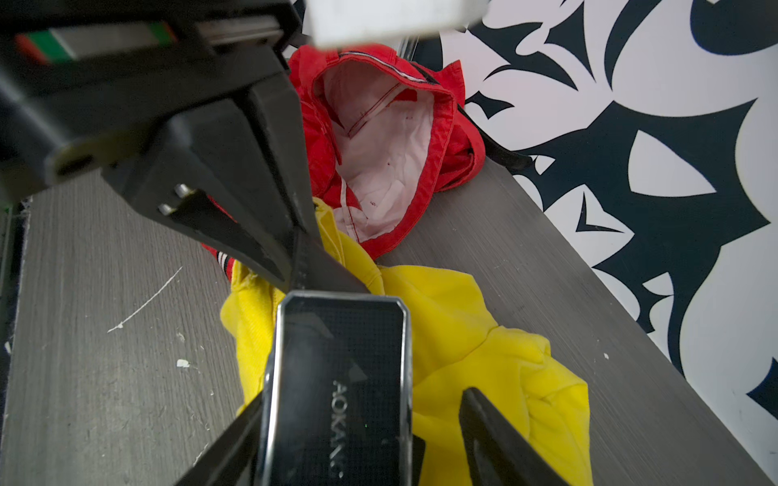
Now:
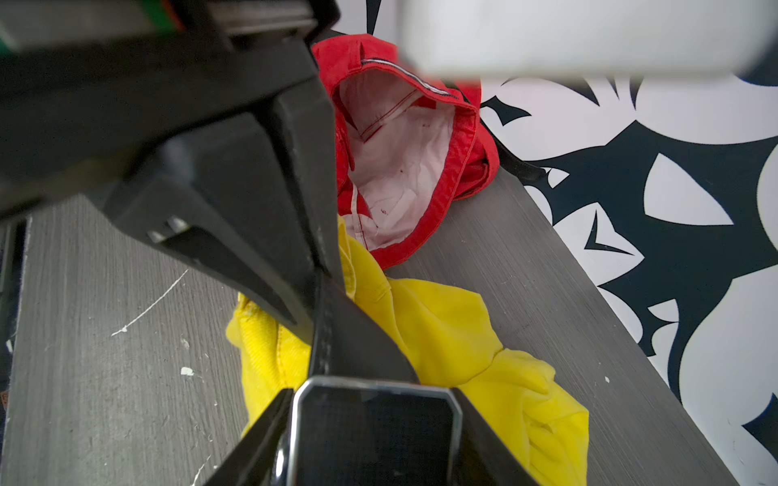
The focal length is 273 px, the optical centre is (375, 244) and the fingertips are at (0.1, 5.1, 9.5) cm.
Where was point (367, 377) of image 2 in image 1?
[333, 290]
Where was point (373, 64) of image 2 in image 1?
[350, 56]
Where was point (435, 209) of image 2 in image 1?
[421, 195]
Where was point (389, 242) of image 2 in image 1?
[380, 232]
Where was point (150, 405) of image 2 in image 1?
[147, 397]
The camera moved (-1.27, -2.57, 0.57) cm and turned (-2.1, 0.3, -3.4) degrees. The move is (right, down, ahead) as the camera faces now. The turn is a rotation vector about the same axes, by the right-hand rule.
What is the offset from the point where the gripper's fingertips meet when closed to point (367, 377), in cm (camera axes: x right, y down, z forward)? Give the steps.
In image 1: (333, 290)
Lens distortion: small
With the camera's turn undone = (333, 290) rotated by (2.1, -0.3, 3.4) degrees = (329, 277)
Parallax in y = 277 - 377 = -100 px
Pixels from centre = 277 - 244 = 33 px
Depth = (focal length × move down - pixels from centre × move ahead) / parallax = (273 × (-2.57) - 33 × 0.57) / (-100) = (-701.61 - 18.81) / (-100) = -720.42 / (-100) = 7.2 cm
Right of the camera ≈ -0.2 cm
Down from the camera ≈ 3.3 cm
From the fingertips = (right, down, depth) - fingertips = (-0.2, 3.3, 7.2) - (0.1, 5.1, 9.5) = (-0.3, -1.8, -2.3) cm
Would the fingertips close on that exact spot? no
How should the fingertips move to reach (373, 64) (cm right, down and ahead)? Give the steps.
In image 1: (350, 56)
Lens distortion: small
With the camera's turn undone = (350, 56) rotated by (2.1, -0.3, 3.4) degrees = (360, 40)
Parallax in y = 40 - 64 = -24 px
Pixels from centre = 40 - 244 = -204 px
Depth = (focal length × move down - pixels from centre × move ahead) / parallax = (273 × (-2.57) - (-204) × 0.57) / (-24) = (-701.61 - (-116.28)) / (-24) = -585.33 / (-24) = 24.4 cm
Right of the camera ≈ -0.1 cm
Down from the camera ≈ -15.1 cm
From the fingertips = (right, down, depth) - fingertips = (-0.1, -15.1, 24.4) - (0.1, 5.1, 9.5) = (-0.2, -20.2, 14.9) cm
Would the fingertips close on that exact spot? no
